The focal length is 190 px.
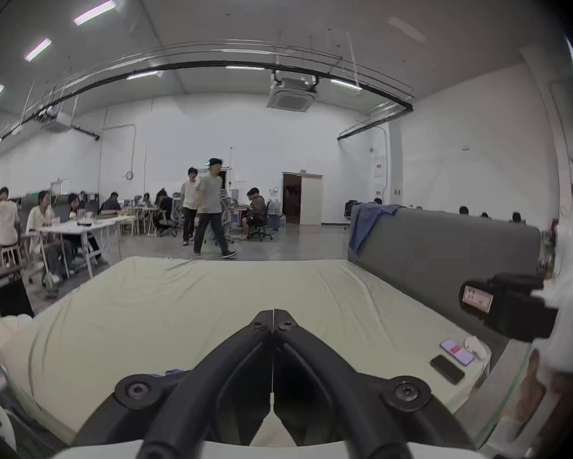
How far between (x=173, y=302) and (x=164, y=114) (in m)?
8.32

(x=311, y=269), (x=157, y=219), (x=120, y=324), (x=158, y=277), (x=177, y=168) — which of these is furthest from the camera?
(x=177, y=168)

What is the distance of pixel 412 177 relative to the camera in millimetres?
6664

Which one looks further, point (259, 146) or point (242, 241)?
point (259, 146)

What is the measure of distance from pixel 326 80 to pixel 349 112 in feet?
8.42

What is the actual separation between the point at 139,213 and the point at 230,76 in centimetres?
545.0

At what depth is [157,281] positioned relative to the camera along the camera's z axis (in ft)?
3.26

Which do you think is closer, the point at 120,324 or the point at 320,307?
the point at 120,324

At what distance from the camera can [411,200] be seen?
22.357 feet

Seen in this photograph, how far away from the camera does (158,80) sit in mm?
4437

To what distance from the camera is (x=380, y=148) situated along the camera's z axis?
293.88 inches

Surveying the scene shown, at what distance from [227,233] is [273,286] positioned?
3.62 m

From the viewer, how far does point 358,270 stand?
1464mm

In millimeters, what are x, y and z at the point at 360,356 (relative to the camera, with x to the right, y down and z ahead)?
(274, 456, 574)

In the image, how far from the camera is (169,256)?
297.0cm

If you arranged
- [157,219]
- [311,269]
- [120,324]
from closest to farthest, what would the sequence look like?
1. [120,324]
2. [311,269]
3. [157,219]

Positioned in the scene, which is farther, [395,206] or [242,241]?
[242,241]

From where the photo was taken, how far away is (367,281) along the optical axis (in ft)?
4.05

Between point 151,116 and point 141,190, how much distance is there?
313.6cm

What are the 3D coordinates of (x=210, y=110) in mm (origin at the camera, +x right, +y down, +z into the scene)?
(-2914, -4717, 6321)

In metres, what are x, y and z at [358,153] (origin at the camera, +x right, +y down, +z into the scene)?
(3.294, -3.384, 7.944)

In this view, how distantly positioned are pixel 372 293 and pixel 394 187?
758.9 cm

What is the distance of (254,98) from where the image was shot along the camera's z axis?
21.714 feet
